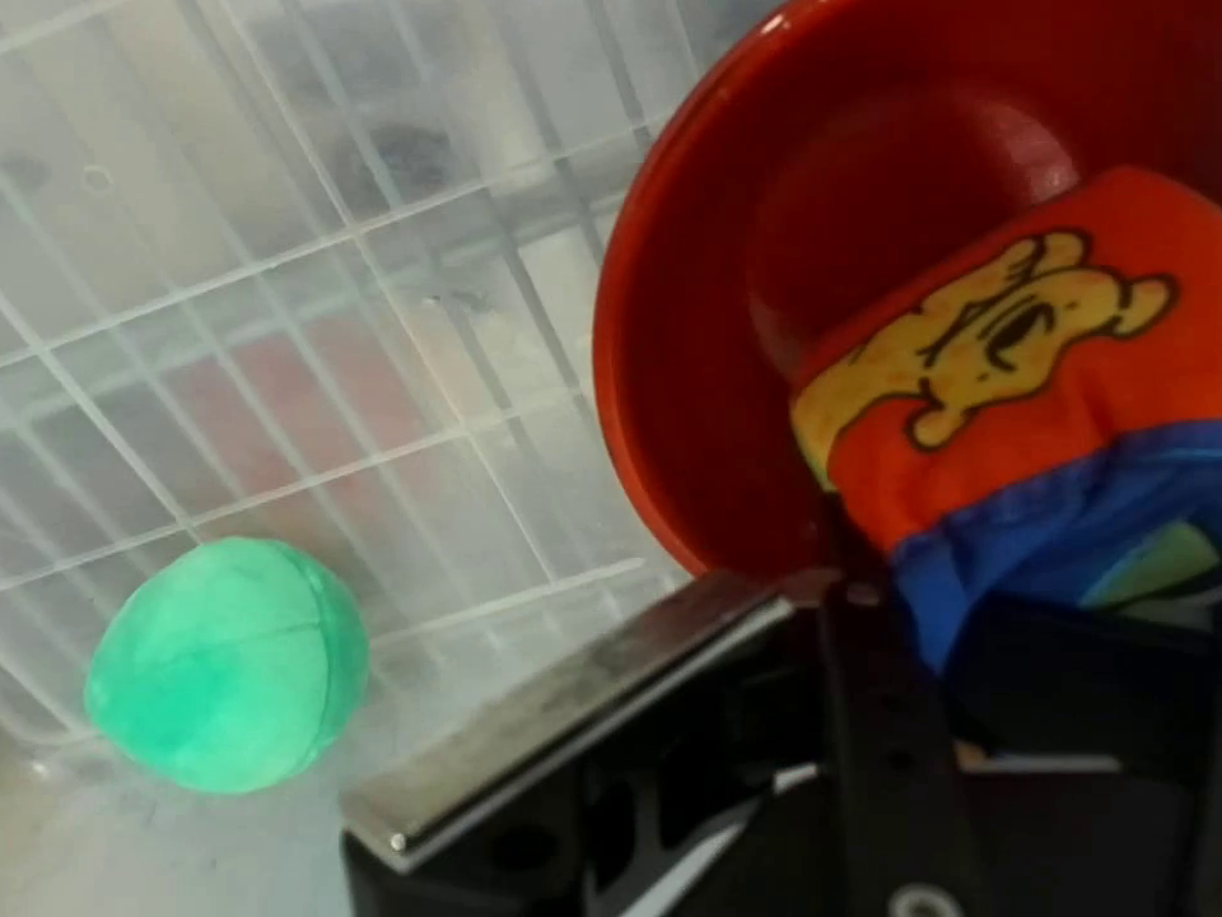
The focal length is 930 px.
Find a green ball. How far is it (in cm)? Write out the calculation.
Position in the image: (227, 670)
Edge pixels: (130, 596), (337, 734)
Size in pixels = sqrt((337 - 130)^2 + (734 - 596)^2) = 249 px
Real size: about 6.1 cm
Distance = focal length * real size / size in pixels = 930 * 6.1 / 249 = 22.8 cm
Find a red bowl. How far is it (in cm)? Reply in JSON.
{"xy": [894, 119], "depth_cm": 19.7}
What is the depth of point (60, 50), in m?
0.194
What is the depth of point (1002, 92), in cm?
19.4
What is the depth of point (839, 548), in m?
0.145
